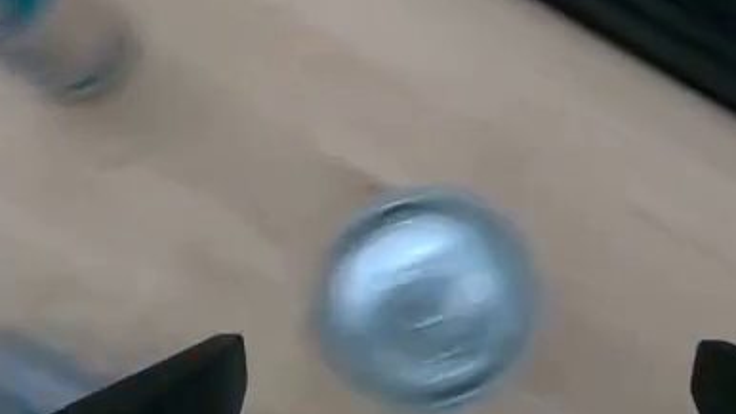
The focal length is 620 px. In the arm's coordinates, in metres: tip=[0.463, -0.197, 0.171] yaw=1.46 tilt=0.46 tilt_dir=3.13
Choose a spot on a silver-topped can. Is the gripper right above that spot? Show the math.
Silver-topped can: pixel (426, 300)
Where the gripper would land: (468, 340)
Gap right in the image: about -0.011 m
Gap up in the image: about 0.010 m
Image right, in the arm's axes = (cos(yaw), sin(yaw)) = (cos(1.46), sin(1.46)) = (0.111, 0.994)
Image up, in the arm's axes = (-sin(yaw), cos(yaw)) = (-0.994, 0.111)
Move = gap right * image right + gap up * image up = -0.011 * (0.111, 0.994) + 0.010 * (-0.994, 0.111) = (-0.011, -0.010) m
Goal = tip + move = (0.463, -0.197) + (-0.011, -0.010) = (0.452, -0.207) m
Distance to move = sqrt((-0.011)^2 + (-0.010)^2) = 0.015 m
Lined up (within 0.02 m)? 0.015 < 0.02, so yes
